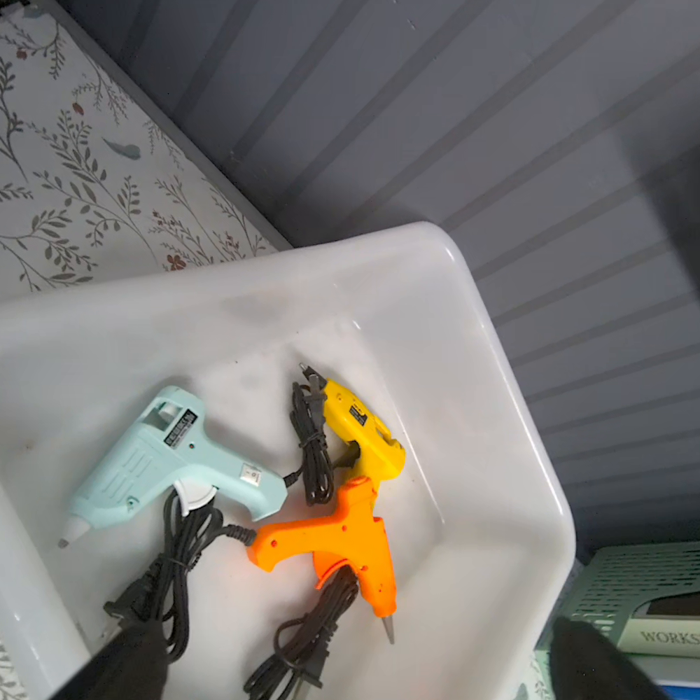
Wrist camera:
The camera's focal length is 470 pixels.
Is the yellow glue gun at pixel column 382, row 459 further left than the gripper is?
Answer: no
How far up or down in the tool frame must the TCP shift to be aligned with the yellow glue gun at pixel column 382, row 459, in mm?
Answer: The up/down offset of the yellow glue gun at pixel column 382, row 459 from the tool axis, in the gripper's own frame, is 166 mm down.
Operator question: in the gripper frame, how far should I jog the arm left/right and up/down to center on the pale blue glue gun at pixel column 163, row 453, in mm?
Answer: It's 119 mm to the left and 87 mm down in the gripper's frame.
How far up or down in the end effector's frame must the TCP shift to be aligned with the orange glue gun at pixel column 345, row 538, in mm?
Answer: The up/down offset of the orange glue gun at pixel column 345, row 538 from the tool axis, in the tool frame, is 175 mm down.
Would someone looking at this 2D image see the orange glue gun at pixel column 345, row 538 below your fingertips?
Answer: No.
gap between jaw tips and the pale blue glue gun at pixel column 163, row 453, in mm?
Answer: Approximately 236 mm.
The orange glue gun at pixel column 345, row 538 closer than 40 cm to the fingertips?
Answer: yes
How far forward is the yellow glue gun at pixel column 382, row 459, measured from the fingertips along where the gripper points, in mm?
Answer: Still 288 mm.
